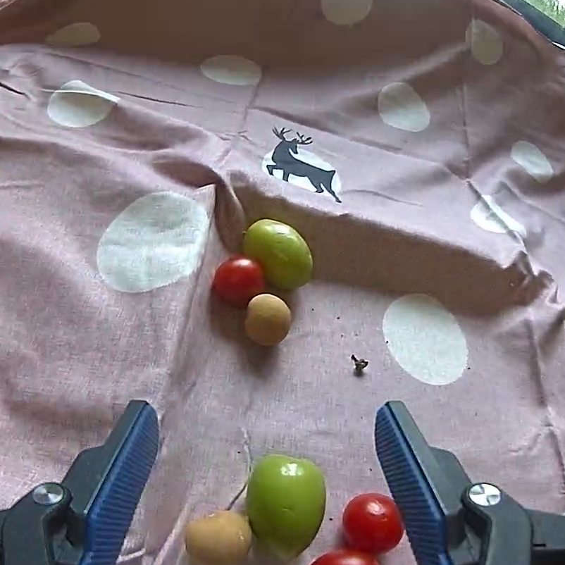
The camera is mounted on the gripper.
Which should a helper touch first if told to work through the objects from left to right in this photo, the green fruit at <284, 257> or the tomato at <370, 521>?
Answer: the green fruit
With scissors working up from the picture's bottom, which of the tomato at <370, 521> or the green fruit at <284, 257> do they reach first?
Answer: the tomato
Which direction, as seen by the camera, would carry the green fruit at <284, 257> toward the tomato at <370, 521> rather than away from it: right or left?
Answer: right
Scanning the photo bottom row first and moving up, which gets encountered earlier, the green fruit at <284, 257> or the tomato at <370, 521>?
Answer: the tomato
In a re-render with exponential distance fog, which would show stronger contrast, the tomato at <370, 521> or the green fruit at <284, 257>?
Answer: the tomato
